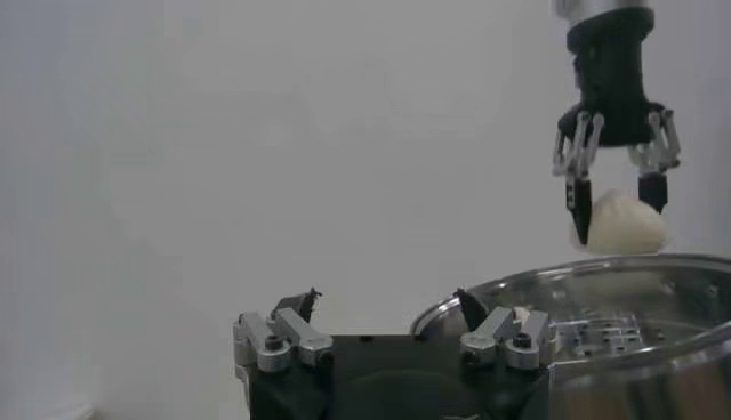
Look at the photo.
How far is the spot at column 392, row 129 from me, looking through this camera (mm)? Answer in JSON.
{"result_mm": 707}
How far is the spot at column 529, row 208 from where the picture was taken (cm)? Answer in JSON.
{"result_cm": 70.6}
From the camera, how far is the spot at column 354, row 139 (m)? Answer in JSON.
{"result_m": 0.706}
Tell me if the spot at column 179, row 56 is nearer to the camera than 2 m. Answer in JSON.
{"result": true}
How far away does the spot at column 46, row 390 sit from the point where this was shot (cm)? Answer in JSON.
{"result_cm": 69.2}
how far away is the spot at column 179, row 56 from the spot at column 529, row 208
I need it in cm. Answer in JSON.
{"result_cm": 71.5}
